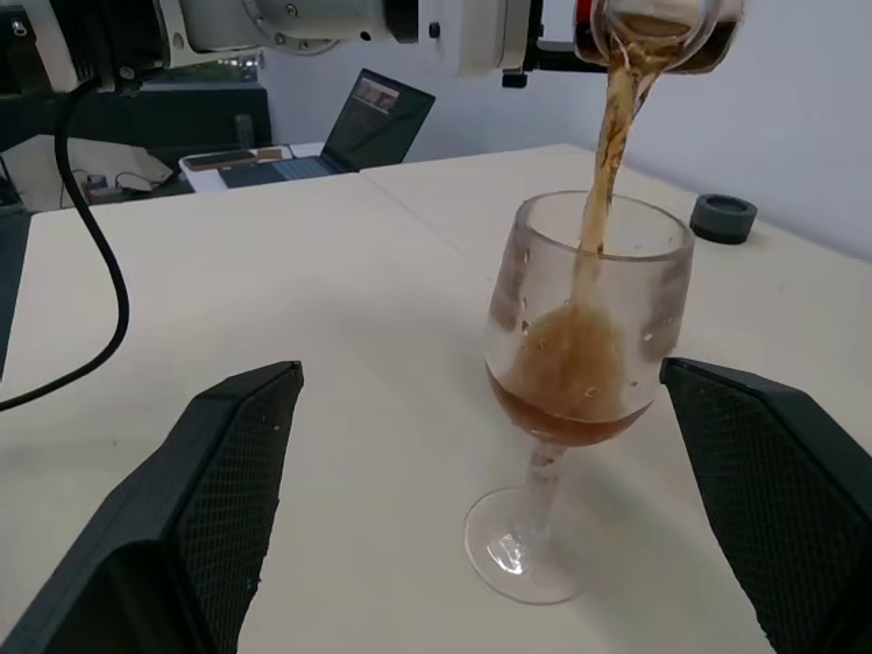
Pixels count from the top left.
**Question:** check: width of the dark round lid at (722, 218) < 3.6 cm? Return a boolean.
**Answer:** False

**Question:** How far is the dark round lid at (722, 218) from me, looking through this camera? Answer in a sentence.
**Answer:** The dark round lid at (722, 218) has a depth from the camera of 57.9 cm.

